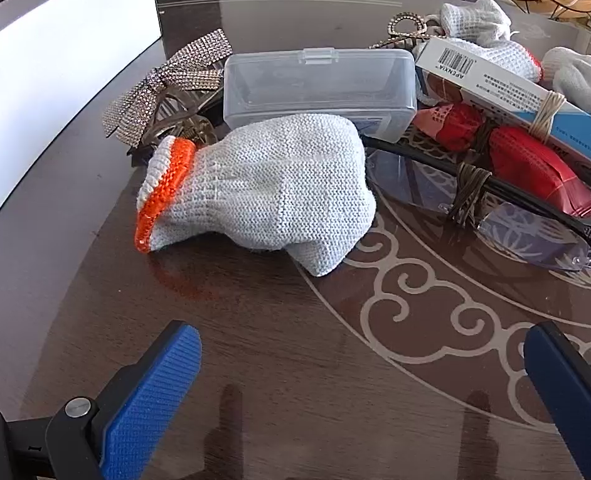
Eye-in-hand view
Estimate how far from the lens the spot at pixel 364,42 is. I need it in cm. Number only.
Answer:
31.3
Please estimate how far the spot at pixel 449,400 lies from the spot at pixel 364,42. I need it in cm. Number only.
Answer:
30.5
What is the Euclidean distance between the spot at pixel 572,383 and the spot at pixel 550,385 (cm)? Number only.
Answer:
1.3
